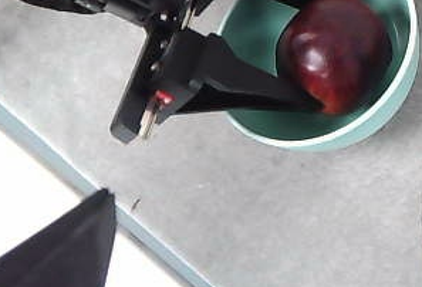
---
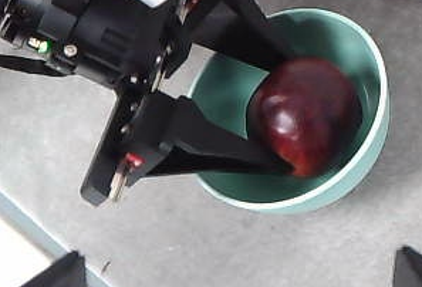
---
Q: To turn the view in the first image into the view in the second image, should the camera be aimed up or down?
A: up
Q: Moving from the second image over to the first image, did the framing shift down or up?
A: down
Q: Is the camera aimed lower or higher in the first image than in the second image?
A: lower
